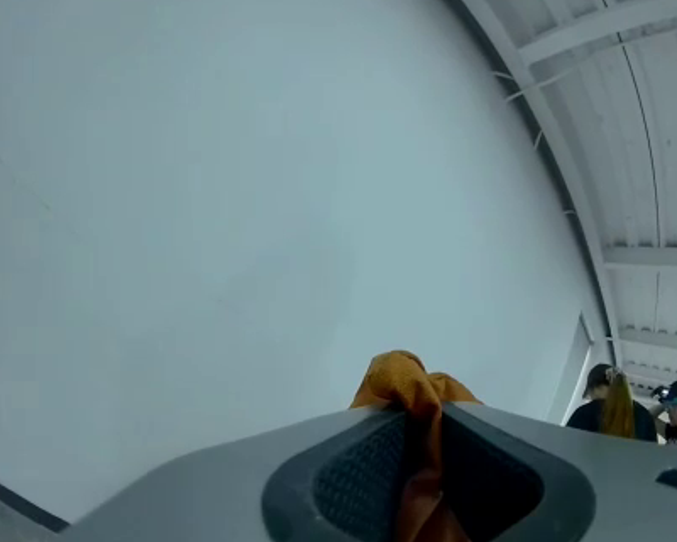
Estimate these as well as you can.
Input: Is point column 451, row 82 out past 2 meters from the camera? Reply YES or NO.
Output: NO
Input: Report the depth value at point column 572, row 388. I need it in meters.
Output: Its depth is about 2.01 meters.
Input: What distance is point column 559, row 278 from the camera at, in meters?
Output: Looks like 1.41 meters.
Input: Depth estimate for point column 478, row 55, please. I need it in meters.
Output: I'd estimate 1.03 meters.
